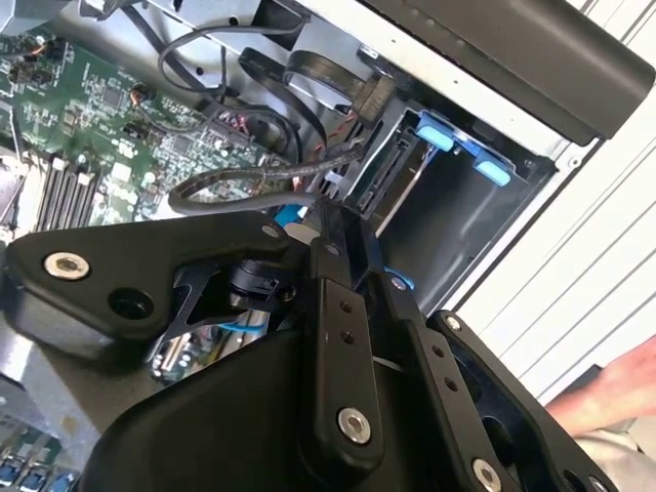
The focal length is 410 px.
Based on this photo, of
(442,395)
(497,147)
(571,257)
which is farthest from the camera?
(571,257)

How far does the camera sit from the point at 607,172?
12.95 inches

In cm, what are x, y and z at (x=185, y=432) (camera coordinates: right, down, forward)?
(-2.1, 2.8, 6.0)

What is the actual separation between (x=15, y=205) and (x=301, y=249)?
0.341 meters

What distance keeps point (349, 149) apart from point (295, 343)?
14.4cm

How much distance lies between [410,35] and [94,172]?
11.23 inches

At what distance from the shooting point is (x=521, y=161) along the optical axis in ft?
0.592

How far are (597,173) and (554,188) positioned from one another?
0.202 m

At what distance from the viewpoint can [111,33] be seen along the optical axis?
0.294 m

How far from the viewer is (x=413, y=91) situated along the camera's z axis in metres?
0.176

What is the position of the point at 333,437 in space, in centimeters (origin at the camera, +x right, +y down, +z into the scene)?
(0.1, 3.0, 6.2)

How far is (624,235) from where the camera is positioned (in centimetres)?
35.4

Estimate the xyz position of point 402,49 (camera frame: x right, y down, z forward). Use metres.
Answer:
(0.028, -0.072, 0.149)

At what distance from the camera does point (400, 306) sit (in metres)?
0.111

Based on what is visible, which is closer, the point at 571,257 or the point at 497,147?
the point at 497,147

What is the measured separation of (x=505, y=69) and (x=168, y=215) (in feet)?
0.908

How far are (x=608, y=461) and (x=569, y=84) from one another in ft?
2.682

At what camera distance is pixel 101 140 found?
1.042 feet

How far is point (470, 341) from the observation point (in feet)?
0.361

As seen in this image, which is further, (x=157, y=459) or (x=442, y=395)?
(x=442, y=395)

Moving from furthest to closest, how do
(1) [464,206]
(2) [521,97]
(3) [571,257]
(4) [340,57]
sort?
(3) [571,257] > (1) [464,206] > (4) [340,57] > (2) [521,97]

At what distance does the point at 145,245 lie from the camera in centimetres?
8.5

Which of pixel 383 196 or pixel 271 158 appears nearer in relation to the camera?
pixel 383 196
